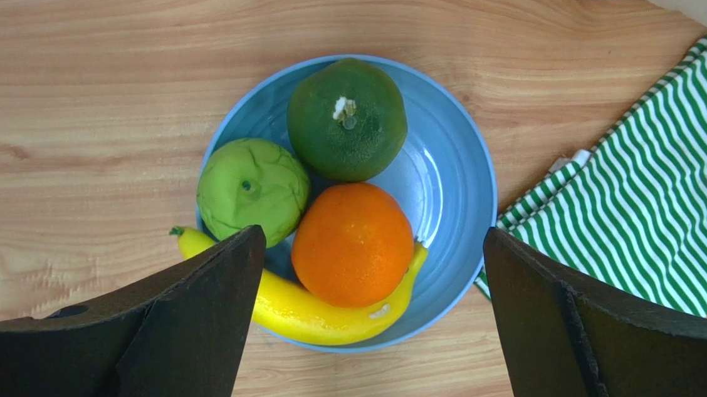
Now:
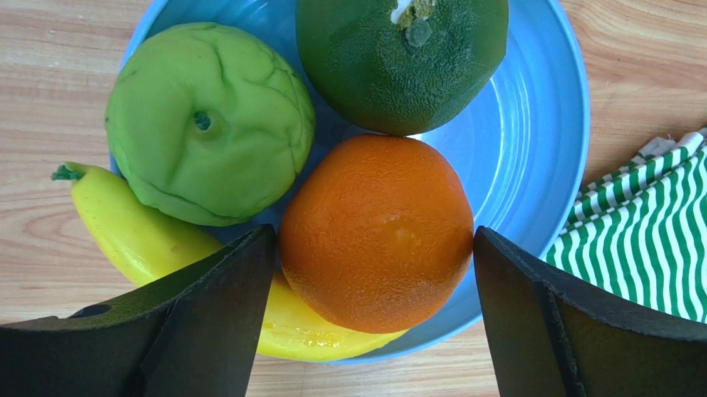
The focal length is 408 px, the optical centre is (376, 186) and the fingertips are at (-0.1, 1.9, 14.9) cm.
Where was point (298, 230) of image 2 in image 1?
[302, 245]
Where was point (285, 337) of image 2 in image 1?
[308, 322]
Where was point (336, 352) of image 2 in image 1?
[348, 333]
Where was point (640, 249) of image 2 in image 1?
[574, 241]
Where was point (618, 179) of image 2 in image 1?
[533, 191]
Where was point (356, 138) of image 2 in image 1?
[330, 187]
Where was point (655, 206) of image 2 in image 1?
[567, 206]
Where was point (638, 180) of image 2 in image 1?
[549, 189]
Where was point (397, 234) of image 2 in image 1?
[357, 234]
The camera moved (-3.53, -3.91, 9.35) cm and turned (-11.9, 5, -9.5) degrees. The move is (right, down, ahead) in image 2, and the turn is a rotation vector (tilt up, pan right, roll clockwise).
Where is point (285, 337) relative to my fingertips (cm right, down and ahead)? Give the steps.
In image 1: (308, 322)
Lens distortion: small
Corrected for the turn = (308, 322) rotated by (11.9, -5, 9.5) degrees = (260, 219)
Parallax in y = 219 - 337 = -118 px
Pixels from centre = 219 - 186 = 33 px
Depth = (focal length · move down - pixels from centre · move ahead) / parallax = (408 · (-3.91) - 33 · 9.35) / (-118) = (-1595.28 - 308.55) / (-118) = -1903.83 / (-118) = 16.1 cm
Right of the camera = (x - centre x) · depth / focal length = (285 - 376) · 16.1 / 408 = -3.6 cm
Down from the camera = (y - centre y) · depth / focal length = (337 - 186) · 16.1 / 408 = 6.0 cm
Offset = (right, down, depth) - fingertips = (-3.6, 6.0, 16.1) - (-0.1, 1.9, 14.9) = (-3.5, 4.1, 1.2) cm
If I closed now, would that point be between the fingertips? no
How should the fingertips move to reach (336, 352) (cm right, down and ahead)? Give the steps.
In image 1: (348, 333)
Lens distortion: small
Corrected for the turn = (348, 333) rotated by (11.9, -5, 9.5) degrees = (298, 235)
Parallax in y = 235 - 352 = -117 px
Pixels from centre = 235 - 186 = 49 px
Depth = (focal length · move down - pixels from centre · move ahead) / parallax = (408 · (-3.91) - 49 · 9.35) / (-117) = (-1595.28 - 458.15) / (-117) = -2053.43 / (-117) = 17.6 cm
Right of the camera = (x - centre x) · depth / focal length = (336 - 376) · 17.6 / 408 = -1.7 cm
Down from the camera = (y - centre y) · depth / focal length = (352 - 186) · 17.6 / 408 = 7.2 cm
Offset = (right, down, depth) - fingertips = (-1.7, 7.2, 17.6) - (-0.1, 1.9, 14.9) = (-1.6, 5.3, 2.7) cm
If I closed now, would that point be between the fingertips? no
